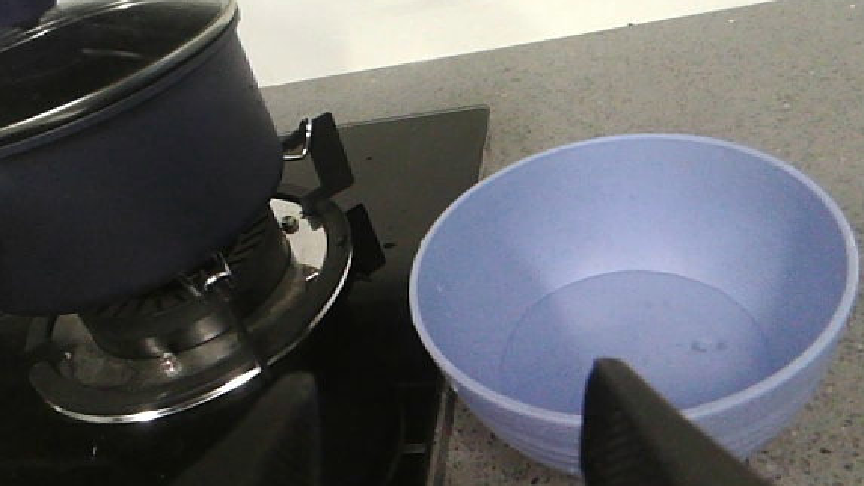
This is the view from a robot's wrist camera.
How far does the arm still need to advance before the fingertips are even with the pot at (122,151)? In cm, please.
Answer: 16.6
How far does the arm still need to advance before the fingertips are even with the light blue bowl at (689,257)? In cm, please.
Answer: 19.3
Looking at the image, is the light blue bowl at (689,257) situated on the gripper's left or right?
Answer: right
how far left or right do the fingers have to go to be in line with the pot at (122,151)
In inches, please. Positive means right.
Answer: -4.7
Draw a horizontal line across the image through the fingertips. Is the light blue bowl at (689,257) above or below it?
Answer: above
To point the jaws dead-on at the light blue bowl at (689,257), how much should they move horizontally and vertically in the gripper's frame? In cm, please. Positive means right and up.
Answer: (10.5, -5.7)
